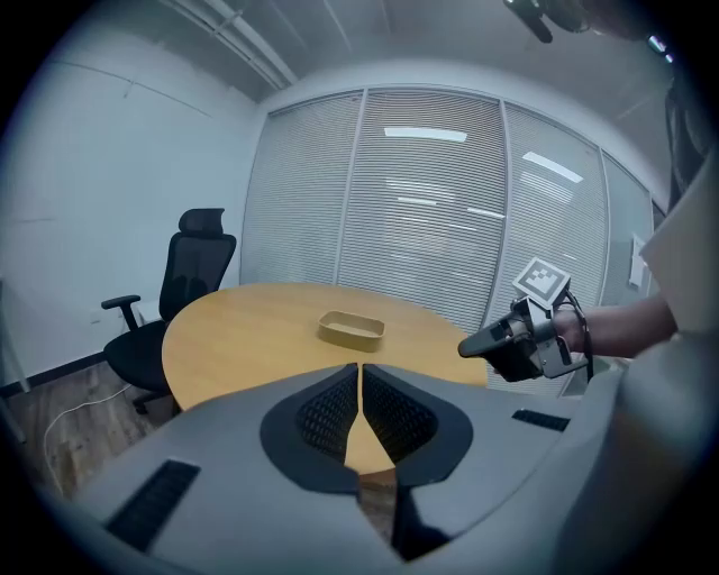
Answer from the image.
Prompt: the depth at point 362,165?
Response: 44.8in

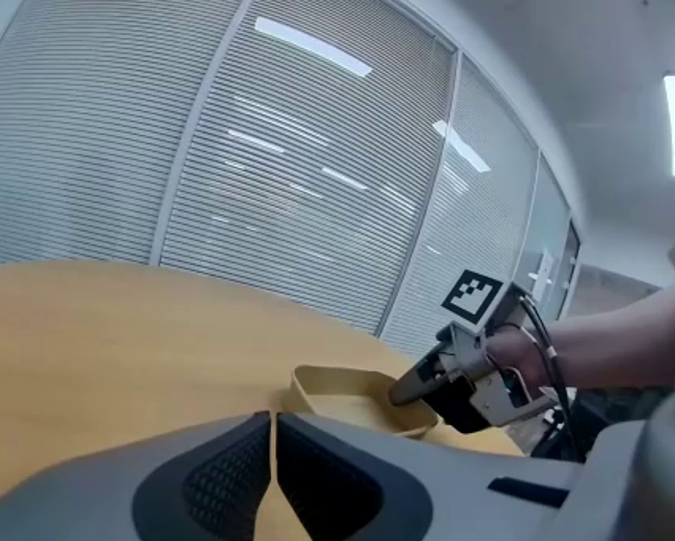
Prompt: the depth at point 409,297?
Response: 53.1in

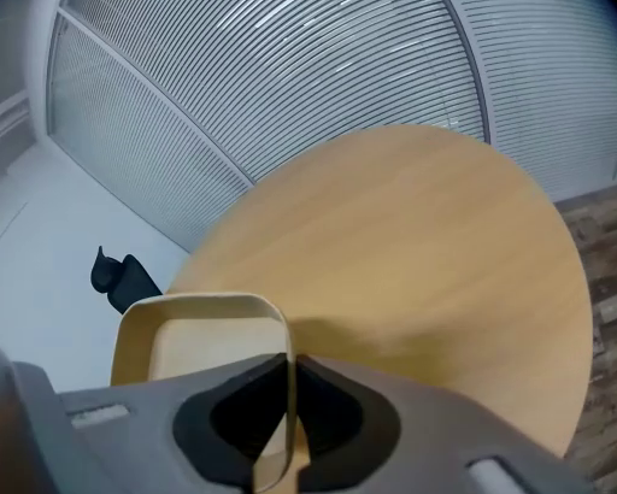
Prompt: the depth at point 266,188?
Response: 26.3in

